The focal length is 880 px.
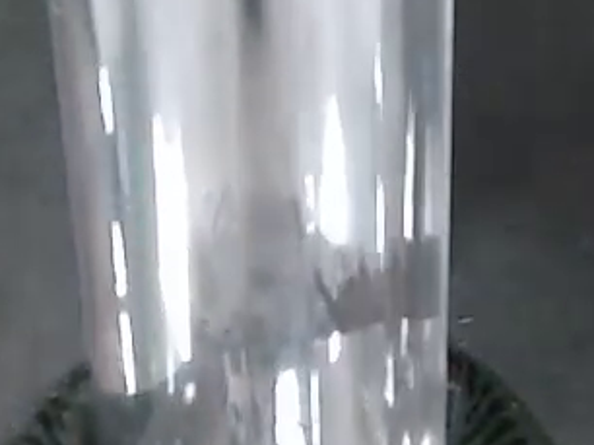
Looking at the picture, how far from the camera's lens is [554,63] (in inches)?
5.69

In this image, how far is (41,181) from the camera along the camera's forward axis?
0.173m

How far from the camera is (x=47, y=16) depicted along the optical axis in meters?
0.166

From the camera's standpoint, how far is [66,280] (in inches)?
6.90

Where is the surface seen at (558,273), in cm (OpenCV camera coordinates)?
(4.4, 0.8, 14.7)

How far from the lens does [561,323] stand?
0.486 feet

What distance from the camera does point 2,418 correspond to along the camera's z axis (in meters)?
0.185

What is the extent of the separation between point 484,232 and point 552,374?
0.027 meters

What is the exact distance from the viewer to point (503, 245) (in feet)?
0.490

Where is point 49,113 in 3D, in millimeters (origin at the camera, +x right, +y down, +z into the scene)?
(-47, -21, 170)

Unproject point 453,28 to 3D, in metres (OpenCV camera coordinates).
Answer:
(0.026, -0.032, 0.148)

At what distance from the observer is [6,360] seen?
18.3 centimetres

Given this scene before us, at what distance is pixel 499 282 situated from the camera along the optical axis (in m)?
0.150
